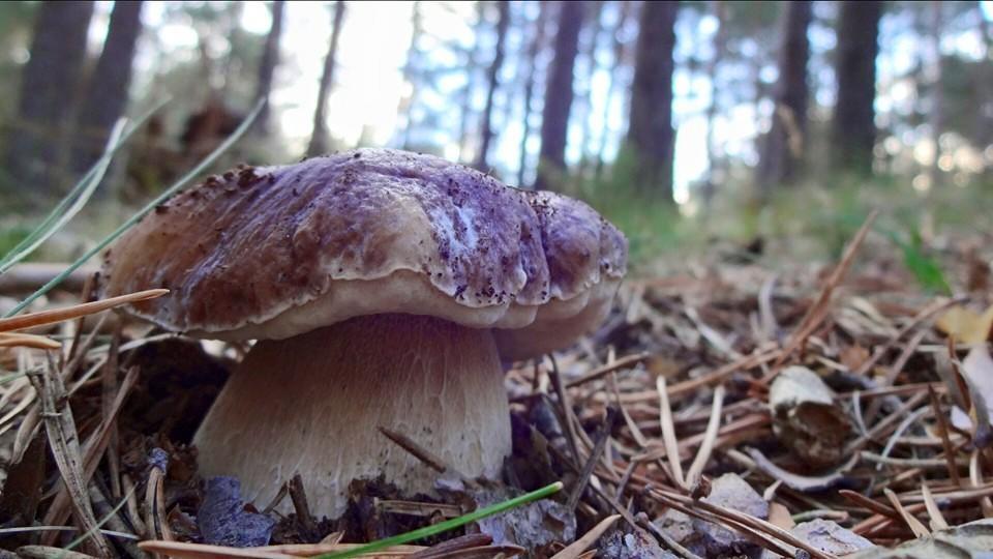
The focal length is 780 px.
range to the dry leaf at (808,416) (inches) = 9
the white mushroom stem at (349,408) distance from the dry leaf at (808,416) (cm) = 13
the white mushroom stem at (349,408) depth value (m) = 0.19
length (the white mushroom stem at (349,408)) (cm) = 8
